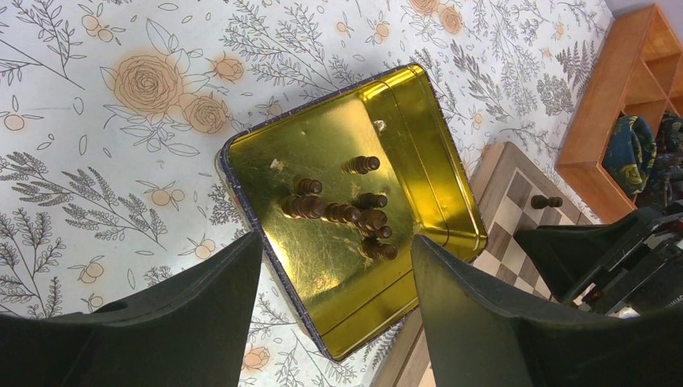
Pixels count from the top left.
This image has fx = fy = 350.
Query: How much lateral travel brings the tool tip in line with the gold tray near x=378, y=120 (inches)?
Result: Just about 1.3 inches right.
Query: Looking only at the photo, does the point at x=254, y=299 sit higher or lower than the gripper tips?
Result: The point at x=254, y=299 is lower in the photo.
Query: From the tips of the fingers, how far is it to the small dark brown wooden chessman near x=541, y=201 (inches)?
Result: Distance is 11.7 inches.
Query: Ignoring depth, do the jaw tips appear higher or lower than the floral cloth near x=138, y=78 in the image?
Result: The jaw tips are lower in the image.
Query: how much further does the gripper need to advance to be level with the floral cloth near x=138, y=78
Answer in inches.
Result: 5.0 inches forward.
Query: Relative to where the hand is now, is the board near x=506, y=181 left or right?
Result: The board near x=506, y=181? right.
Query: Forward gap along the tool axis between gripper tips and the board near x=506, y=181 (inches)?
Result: 6.1 inches from the fingertips.
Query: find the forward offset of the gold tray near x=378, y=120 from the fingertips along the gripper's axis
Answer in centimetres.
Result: 16.6 centimetres from the fingertips.
